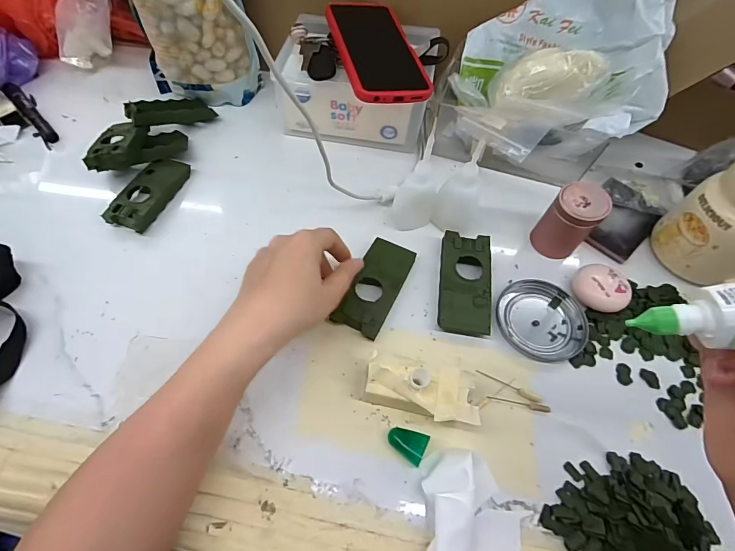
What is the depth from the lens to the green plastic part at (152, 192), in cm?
44.0
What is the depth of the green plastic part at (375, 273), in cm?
37.2
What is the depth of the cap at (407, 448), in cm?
30.5
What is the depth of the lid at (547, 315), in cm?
36.2
